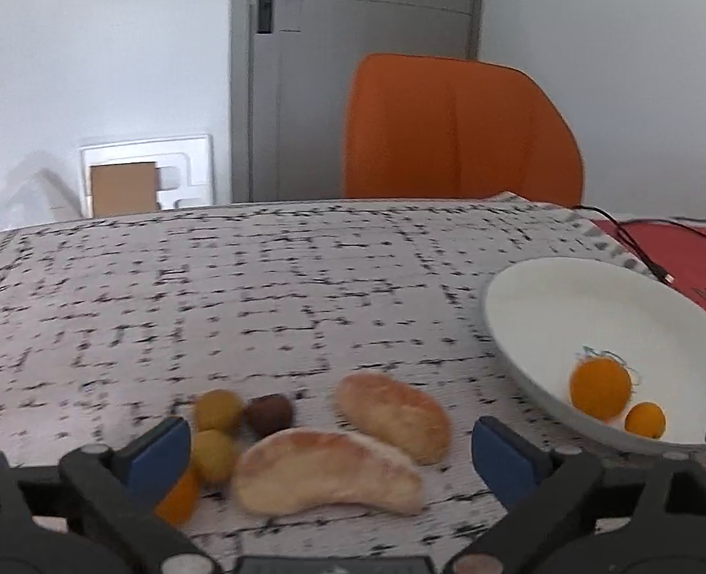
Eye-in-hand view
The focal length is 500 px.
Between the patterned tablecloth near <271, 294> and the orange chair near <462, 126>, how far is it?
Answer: 60.4 cm
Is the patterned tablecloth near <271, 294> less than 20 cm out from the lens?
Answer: no
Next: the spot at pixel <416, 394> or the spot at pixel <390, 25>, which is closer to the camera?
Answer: the spot at pixel <416, 394>
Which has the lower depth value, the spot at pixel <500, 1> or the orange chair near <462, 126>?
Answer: the orange chair near <462, 126>
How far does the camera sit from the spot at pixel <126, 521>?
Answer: 6.6 cm
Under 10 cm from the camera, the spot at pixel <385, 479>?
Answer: no
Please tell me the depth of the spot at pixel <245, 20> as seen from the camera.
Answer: 141.5 cm
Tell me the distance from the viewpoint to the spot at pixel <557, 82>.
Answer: 126.1 cm
